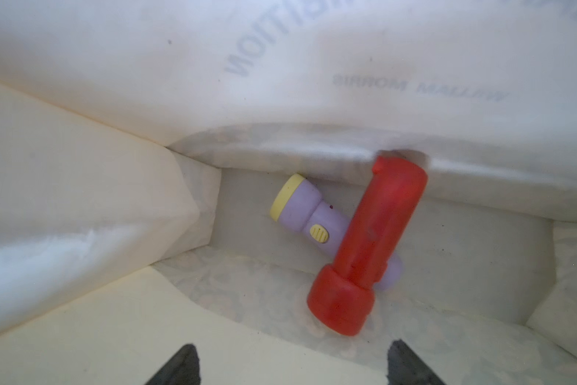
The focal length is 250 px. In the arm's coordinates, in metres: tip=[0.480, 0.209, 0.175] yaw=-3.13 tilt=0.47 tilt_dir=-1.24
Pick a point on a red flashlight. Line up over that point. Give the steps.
Red flashlight: pixel (342, 297)
Spot straight below the gripper: (314, 286)
Gap right in the image ~ 0.021 m
Gap up in the image ~ -0.003 m
Image right, in the arm's axes = (cos(yaw), sin(yaw)) = (cos(-3.13), sin(-3.13)) = (-1.000, -0.012)
Image up, in the arm's axes = (-sin(yaw), cos(yaw)) = (0.012, -1.000)
Move = gap right * image right + gap up * image up = 0.021 * (-1.000, -0.012) + (-0.003) * (0.012, -1.000) = (-0.021, 0.003) m
Goal = tip + move = (0.480, 0.209) + (-0.021, 0.003) = (0.459, 0.212) m
Distance to move = sqrt((-0.021)**2 + 0.003**2) = 0.021 m
Lined up to begin with (within 0.02 m)? 0.021 >= 0.02, so no
